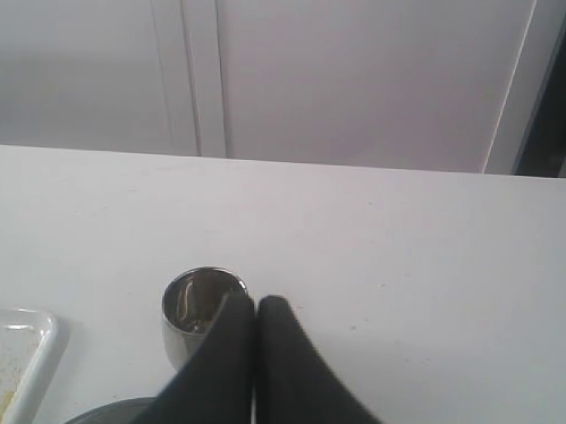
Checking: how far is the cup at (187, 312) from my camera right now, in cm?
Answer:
Close to 48.1 centimetres.
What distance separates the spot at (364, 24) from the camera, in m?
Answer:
It's 1.018 metres away.
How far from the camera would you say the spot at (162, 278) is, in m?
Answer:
I'd estimate 0.572 metres.
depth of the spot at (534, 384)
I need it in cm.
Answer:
It's about 48.4 centimetres away.
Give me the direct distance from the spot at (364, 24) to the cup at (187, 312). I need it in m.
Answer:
~0.725 metres
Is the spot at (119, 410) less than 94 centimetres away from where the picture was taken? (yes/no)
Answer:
yes
